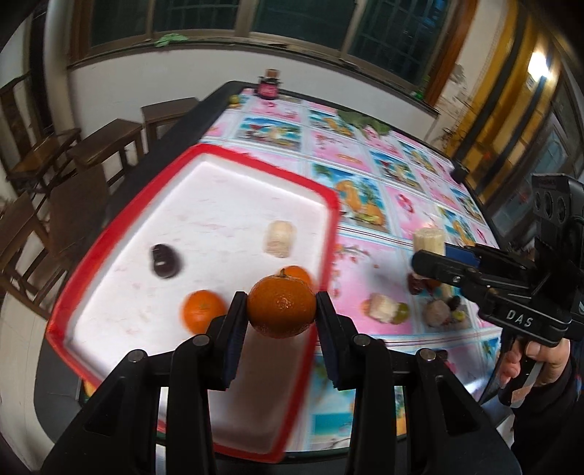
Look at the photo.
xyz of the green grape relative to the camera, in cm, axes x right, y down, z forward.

(12.7, 7.8, 20.2)

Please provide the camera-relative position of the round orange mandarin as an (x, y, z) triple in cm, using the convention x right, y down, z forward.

(0.0, 3.1, 10.3)

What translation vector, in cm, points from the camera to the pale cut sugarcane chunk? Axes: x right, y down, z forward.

(-0.1, 0.0, 21.7)

